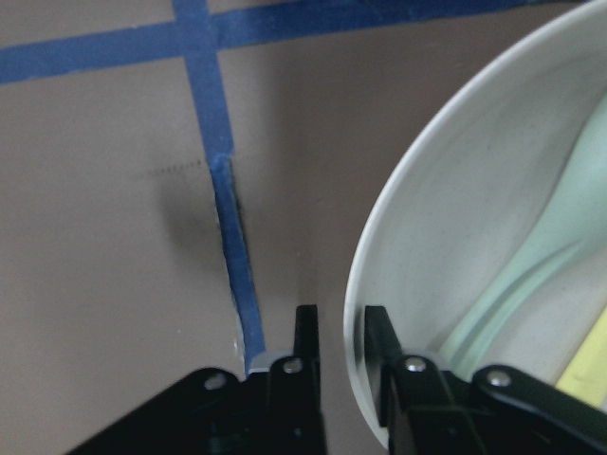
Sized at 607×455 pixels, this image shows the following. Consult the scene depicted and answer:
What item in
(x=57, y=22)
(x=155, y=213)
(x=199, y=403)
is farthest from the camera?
(x=155, y=213)

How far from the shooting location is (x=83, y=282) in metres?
0.165

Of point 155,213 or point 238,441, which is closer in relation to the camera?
point 238,441

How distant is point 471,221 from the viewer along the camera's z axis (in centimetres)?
15.7

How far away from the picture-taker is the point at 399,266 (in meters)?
0.160

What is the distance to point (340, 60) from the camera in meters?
0.143

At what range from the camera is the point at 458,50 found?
0.475 feet

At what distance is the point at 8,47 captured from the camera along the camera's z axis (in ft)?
0.440

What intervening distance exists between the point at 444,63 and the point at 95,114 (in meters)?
0.115

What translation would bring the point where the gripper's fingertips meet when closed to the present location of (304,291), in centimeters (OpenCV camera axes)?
(-1.4, -1.3, 1.4)

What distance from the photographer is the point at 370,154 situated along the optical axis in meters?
0.155

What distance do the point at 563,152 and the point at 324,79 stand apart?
3.33 inches

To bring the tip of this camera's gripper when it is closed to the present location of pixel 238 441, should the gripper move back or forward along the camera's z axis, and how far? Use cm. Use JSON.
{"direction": "back", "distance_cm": 5.6}

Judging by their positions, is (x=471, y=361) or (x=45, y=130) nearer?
(x=45, y=130)

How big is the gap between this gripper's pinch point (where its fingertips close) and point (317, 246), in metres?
0.033

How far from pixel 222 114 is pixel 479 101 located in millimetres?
83

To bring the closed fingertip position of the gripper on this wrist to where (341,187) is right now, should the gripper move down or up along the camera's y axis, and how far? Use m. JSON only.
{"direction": "up", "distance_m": 0.053}

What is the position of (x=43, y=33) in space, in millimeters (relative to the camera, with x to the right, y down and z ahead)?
(-81, -58, 134)

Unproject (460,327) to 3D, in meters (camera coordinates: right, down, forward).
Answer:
(0.058, 0.039, 0.171)

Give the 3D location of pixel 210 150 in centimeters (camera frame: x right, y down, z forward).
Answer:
(-3.4, -2.6, 15.1)

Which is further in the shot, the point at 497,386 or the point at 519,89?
the point at 519,89

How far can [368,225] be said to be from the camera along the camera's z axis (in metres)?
0.159

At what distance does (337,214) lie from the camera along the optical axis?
0.163 metres

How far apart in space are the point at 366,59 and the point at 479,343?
0.377 feet

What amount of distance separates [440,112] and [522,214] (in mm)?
47

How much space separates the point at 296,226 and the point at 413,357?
0.067 meters

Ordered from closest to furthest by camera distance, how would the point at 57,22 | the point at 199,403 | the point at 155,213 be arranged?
the point at 199,403, the point at 57,22, the point at 155,213
